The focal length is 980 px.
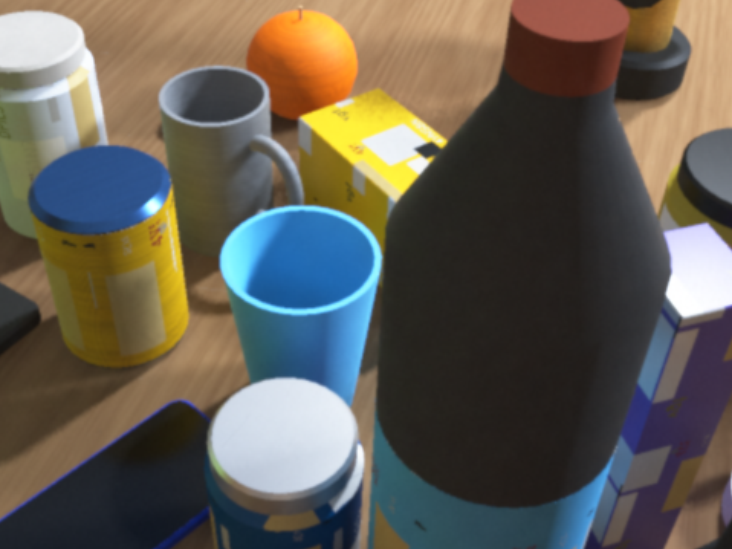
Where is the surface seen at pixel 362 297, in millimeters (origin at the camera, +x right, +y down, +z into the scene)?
(-1, 11, 466)

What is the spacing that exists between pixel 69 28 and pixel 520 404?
41.8 centimetres

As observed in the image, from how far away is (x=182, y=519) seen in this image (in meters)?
0.484

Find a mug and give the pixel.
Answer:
(220, 155)

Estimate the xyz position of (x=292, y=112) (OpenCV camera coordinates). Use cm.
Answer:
(-5.4, -12.0, 72.2)

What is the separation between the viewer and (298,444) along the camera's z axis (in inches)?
16.18

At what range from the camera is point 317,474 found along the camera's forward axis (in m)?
0.400

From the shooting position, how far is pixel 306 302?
0.544m

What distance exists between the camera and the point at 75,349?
0.559 meters

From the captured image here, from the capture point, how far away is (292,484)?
1.301ft

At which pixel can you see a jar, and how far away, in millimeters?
(285, 494), 393 millimeters

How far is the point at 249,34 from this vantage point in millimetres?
844

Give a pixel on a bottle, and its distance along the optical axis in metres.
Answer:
(512, 329), 0.269 metres

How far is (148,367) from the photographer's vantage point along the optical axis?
565mm
